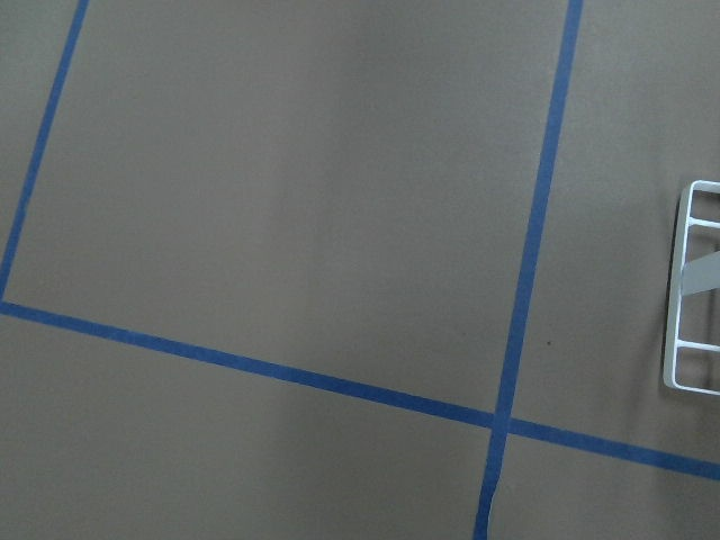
Which would the camera see as farther away: the surface at 647,392 or the surface at 213,324?
Answer:
the surface at 213,324
How far off is the surface at 368,388 from whoever took this picture?
Answer:
13.9 in.
From where this photo was taken, how far away is the surface at 446,385?
Answer:
Somewhere near 13.6 in.
how far away is the surface at 280,180 from the camera in this shot
Answer:
About 15.3 in.
